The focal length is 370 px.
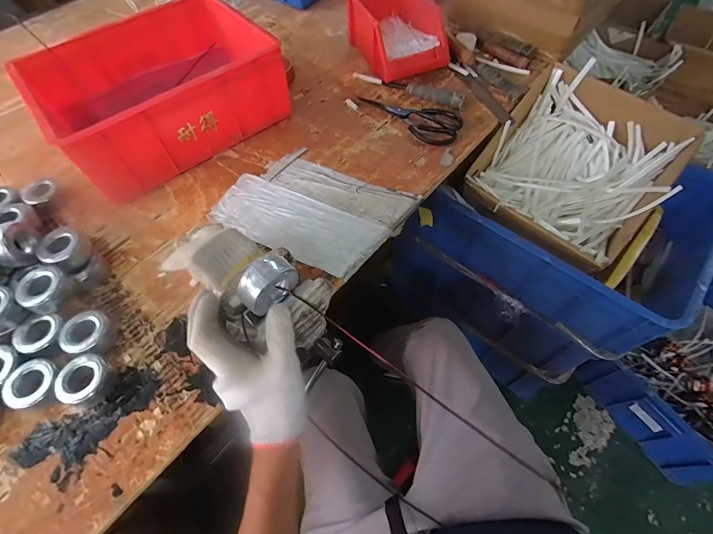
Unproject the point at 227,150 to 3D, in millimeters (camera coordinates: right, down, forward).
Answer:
(-257, -233, 734)

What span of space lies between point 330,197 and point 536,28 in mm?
625

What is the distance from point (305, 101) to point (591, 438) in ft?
4.29

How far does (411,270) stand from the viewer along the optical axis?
3.489 feet

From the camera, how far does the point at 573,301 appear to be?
70.8cm

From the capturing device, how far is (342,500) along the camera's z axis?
56.6 centimetres

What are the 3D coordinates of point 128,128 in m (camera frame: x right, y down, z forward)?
(-0.368, -0.224, 0.596)

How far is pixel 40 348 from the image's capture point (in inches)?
20.01

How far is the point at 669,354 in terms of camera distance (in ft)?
3.74

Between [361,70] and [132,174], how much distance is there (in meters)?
0.54

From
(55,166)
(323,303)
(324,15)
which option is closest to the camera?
(323,303)

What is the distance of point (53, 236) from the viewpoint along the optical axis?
56.7 cm

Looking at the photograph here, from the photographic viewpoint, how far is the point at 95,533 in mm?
419

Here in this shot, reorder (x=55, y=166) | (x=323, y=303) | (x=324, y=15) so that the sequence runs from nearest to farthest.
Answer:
(x=323, y=303), (x=55, y=166), (x=324, y=15)

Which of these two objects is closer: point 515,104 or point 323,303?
point 323,303

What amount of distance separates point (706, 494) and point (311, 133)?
4.891ft

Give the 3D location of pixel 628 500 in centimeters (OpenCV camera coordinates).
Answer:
(79.9, 68.6, 108.0)

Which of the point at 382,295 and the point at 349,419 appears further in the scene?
the point at 382,295

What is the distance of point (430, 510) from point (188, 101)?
2.521 feet

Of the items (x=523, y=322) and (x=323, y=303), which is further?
(x=523, y=322)

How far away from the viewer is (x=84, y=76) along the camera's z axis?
0.74 metres

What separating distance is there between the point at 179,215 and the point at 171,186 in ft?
0.26

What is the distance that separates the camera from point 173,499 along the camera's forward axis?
92.0 centimetres
